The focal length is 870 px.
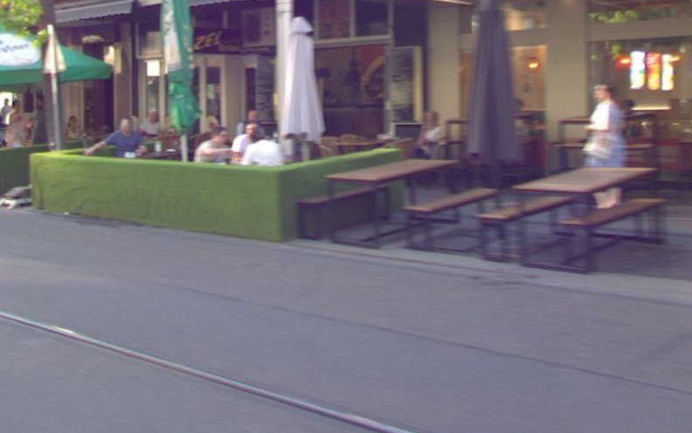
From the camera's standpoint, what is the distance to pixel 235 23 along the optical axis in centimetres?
1798

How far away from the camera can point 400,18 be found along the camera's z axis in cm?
1496

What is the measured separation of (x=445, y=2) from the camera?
14471 mm

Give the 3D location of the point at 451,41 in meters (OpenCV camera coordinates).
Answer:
(1.78, -2.85, 14.52)

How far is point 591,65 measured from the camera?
1305 centimetres

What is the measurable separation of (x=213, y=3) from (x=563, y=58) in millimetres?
5861

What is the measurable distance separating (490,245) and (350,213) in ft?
7.48

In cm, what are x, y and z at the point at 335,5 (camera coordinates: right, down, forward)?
(-19, -380, 1587)

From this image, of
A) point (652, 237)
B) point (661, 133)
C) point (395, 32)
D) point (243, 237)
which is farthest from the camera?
point (395, 32)

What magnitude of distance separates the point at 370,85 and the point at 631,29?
1043 centimetres

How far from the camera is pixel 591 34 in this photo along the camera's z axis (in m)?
13.0

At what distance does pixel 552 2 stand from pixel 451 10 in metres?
1.81

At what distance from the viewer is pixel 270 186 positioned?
32.7ft

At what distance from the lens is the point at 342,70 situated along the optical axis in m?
23.2

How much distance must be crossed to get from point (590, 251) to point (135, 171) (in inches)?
238

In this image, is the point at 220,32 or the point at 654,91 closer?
the point at 220,32

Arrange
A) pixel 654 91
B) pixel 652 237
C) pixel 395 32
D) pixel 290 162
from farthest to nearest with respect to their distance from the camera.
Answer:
1. pixel 654 91
2. pixel 395 32
3. pixel 290 162
4. pixel 652 237

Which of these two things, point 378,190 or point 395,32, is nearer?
point 378,190

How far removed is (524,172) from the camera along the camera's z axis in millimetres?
13006

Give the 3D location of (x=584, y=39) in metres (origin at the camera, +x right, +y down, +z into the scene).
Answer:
(3.56, -2.57, 13.02)

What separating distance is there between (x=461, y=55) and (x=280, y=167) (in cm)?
524

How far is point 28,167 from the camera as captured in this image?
15339 mm

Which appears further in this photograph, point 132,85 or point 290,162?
point 132,85
